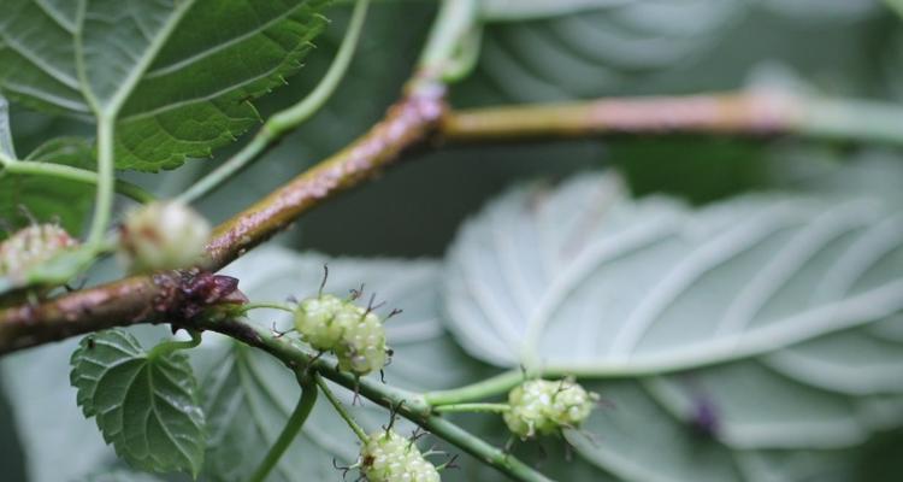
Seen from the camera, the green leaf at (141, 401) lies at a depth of 7.0 inches.
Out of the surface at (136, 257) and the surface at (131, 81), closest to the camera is the surface at (136, 257).
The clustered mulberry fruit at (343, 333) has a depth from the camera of 6.6 inches.
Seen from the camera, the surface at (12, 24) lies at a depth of 7.0 inches.
